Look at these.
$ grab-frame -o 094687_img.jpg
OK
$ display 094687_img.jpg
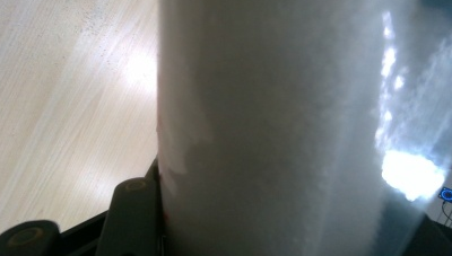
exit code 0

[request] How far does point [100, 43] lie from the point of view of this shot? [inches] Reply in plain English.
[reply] From where the picture was taken, point [100, 43] is about 9.1 inches away.
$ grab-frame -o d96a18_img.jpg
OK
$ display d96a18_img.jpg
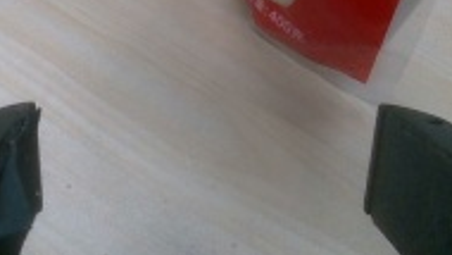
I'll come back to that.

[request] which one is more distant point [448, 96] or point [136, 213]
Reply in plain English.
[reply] Between point [448, 96] and point [136, 213], the more distant from the lens is point [448, 96].
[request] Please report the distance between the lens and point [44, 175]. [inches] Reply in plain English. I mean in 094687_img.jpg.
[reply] Measured from the camera, point [44, 175] is 9.5 inches away.
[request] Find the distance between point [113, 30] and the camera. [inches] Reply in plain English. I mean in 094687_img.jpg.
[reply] Relative to the camera, point [113, 30] sits at a depth of 9.5 inches.
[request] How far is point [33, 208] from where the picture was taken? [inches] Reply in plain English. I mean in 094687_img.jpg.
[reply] The camera sees point [33, 208] at a depth of 9.8 inches.
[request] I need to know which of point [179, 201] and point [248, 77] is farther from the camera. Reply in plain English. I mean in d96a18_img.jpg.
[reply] Of point [179, 201] and point [248, 77], the more distant from the viewpoint is point [248, 77].
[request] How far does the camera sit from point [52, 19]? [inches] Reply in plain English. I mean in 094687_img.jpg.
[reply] Relative to the camera, point [52, 19] sits at a depth of 6.7 inches.
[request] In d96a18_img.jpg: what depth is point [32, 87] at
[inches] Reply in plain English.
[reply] The z-distance from the camera to point [32, 87] is 6.2 inches.
